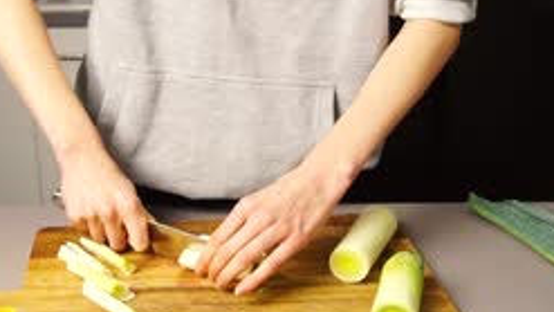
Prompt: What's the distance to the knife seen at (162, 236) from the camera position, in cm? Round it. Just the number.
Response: 106

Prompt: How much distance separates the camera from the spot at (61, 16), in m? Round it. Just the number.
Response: 1.98

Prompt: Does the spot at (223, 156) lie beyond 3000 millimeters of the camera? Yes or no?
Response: No

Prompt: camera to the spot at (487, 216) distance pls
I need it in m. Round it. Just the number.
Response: 1.18

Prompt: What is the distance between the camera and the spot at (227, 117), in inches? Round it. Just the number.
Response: 46

